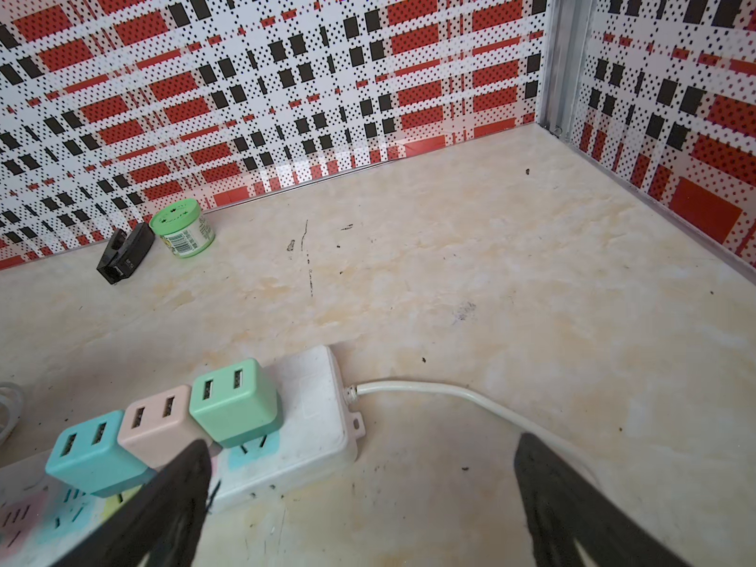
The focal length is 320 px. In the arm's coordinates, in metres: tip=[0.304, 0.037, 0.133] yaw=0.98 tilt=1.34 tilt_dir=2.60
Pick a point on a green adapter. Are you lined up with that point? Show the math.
Green adapter: at (235, 402)
Going straight down, the gripper lands at: (409, 556)
Gap right in the picture ≈ -0.083 m
Gap up in the picture ≈ 0.056 m
Picture right, in the arm's axes = (cos(yaw), sin(yaw)) = (cos(0.98), sin(0.98)) = (0.557, 0.830)
Picture up, in the arm's axes = (-sin(yaw), cos(yaw)) = (-0.830, 0.557)
Move = gap right · picture right + gap up · picture up = -0.083 · (0.557, 0.830) + 0.056 · (-0.830, 0.557) = (-0.093, -0.038) m
Target = tip + move = (0.304, 0.037) + (-0.093, -0.038) = (0.211, -0.001) m
Length of the move = √((-0.093)² + (-0.038)²) = 0.100 m
Lined up (within 0.02 m)? 0.100 ≥ 0.02, so no
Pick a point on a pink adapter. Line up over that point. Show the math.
Pink adapter: at (159, 428)
Going straight down, the gripper lands at: (409, 556)
Gap right in the picture ≈ -0.125 m
Gap up in the picture ≈ 0.047 m
Picture right, in the arm's axes = (cos(yaw), sin(yaw)) = (cos(0.98), sin(0.98)) = (0.557, 0.830)
Picture up, in the arm's axes = (-sin(yaw), cos(yaw)) = (-0.830, 0.557)
Move = gap right · picture right + gap up · picture up = -0.125 · (0.557, 0.830) + 0.047 · (-0.830, 0.557) = (-0.109, -0.078) m
Target = tip + move = (0.304, 0.037) + (-0.109, -0.078) = (0.195, -0.041) m
Length of the move = √((-0.109)² + (-0.078)²) = 0.134 m
Lined up to begin with (within 0.02 m)? 0.134 ≥ 0.02, so no
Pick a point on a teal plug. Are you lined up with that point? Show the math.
Teal plug: at (90, 463)
Going straight down, the gripper lands at: (409, 556)
Gap right in the picture ≈ -0.169 m
Gap up in the picture ≈ 0.036 m
Picture right, in the arm's axes = (cos(yaw), sin(yaw)) = (cos(0.98), sin(0.98)) = (0.557, 0.830)
Picture up, in the arm's axes = (-sin(yaw), cos(yaw)) = (-0.830, 0.557)
Move = gap right · picture right + gap up · picture up = -0.169 · (0.557, 0.830) + 0.036 · (-0.830, 0.557) = (-0.124, -0.120) m
Target = tip + move = (0.304, 0.037) + (-0.124, -0.120) = (0.180, -0.083) m
Length of the move = √((-0.124)² + (-0.120)²) = 0.173 m
Lined up (within 0.02 m)? 0.173 ≥ 0.02, so no
